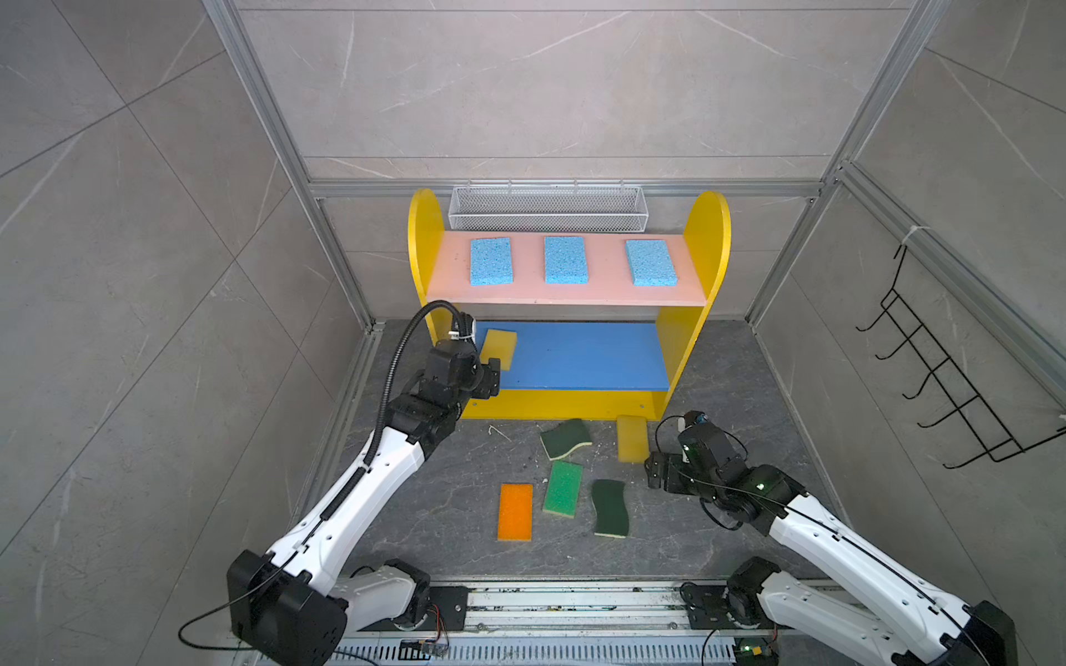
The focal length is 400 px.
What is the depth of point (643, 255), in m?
0.758
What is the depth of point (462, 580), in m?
0.795
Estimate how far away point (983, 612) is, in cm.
40.9
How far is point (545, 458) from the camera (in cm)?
94.5
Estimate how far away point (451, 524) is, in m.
0.853
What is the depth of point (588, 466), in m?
0.932
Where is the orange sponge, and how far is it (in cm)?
(515, 503), 86.5 cm
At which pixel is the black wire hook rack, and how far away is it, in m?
(948, 379), 0.684 m
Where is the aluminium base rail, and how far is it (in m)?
(665, 622), 0.749 m
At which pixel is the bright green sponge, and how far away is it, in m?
(562, 495), 0.871 m
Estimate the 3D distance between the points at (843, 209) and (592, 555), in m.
0.956
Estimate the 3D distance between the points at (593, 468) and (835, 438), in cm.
56.8
